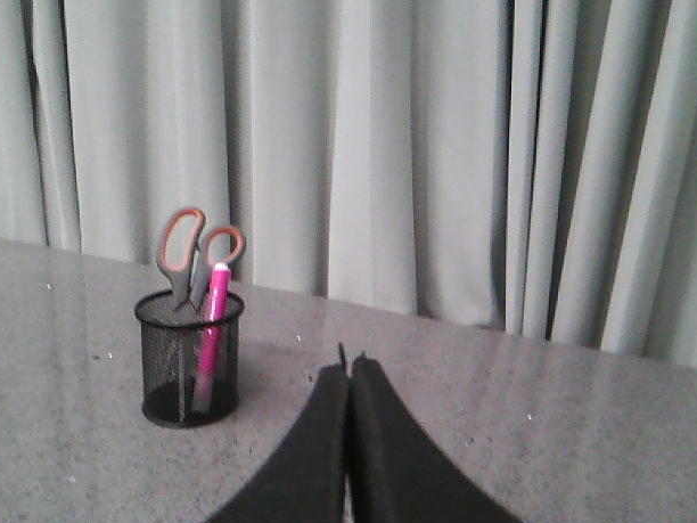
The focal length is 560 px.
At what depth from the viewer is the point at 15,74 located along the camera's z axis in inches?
34.17

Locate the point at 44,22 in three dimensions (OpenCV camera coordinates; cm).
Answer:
(-43.6, -34.4, 80.6)

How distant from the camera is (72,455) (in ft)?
1.404

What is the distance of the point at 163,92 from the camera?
2.648ft

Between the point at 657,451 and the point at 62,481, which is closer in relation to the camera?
the point at 62,481

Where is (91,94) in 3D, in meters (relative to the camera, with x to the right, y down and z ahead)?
(-0.370, -0.241, 0.810)

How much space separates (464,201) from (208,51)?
395mm

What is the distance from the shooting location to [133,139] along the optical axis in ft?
2.751

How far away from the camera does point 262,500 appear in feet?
0.224

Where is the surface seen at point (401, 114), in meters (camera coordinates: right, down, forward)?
(0.066, -0.184, 0.696)

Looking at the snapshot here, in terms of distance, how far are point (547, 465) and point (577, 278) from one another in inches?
11.98

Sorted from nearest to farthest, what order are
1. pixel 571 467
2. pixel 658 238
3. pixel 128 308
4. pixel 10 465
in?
1. pixel 10 465
2. pixel 571 467
3. pixel 658 238
4. pixel 128 308

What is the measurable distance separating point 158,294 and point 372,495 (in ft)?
1.528

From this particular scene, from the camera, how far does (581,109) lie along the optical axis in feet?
2.132

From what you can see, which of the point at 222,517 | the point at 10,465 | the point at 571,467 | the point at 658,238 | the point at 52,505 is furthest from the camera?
the point at 658,238

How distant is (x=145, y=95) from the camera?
2.723 feet

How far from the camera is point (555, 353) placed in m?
0.650

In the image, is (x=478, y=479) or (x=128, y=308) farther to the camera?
(x=128, y=308)

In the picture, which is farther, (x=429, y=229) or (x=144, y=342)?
(x=429, y=229)

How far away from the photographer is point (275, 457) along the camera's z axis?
79 millimetres

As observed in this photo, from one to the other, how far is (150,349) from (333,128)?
15.85 inches

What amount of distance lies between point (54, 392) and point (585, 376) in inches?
20.78
